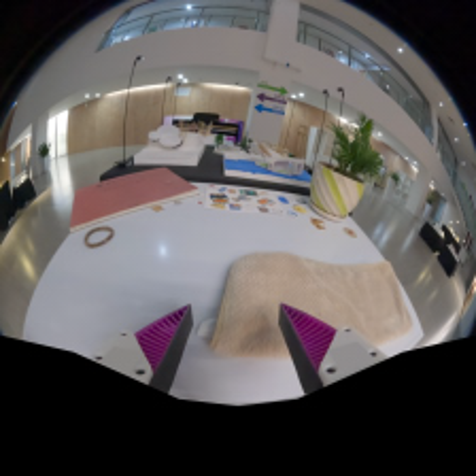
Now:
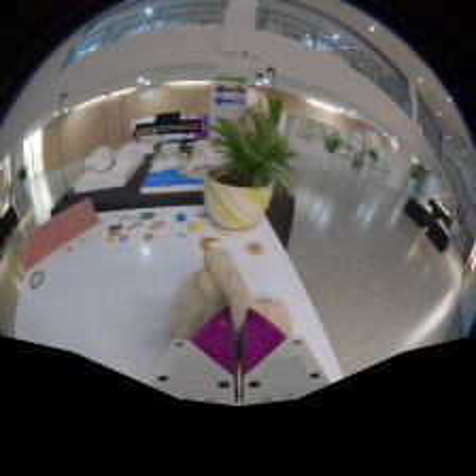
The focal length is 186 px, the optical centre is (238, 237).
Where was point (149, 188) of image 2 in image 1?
[233, 171]
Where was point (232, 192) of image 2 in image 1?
[347, 182]
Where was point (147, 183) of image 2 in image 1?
[229, 167]
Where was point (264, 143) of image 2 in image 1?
[367, 152]
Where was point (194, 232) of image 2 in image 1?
[302, 213]
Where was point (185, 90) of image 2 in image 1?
[222, 93]
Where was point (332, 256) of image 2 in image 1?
hidden
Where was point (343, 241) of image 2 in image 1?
hidden
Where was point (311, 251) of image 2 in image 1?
hidden
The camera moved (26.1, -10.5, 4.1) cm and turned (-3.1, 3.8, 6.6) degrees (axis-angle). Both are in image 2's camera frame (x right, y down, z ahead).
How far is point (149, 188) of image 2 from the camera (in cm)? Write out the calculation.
Same point in image 1: (233, 171)
Lens distortion: too large to triangulate
Estimated depth ≈ 67.9 cm
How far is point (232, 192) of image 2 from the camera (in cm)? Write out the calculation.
Same point in image 1: (347, 182)
Lens distortion: too large to triangulate
Estimated depth ≈ 39.6 cm
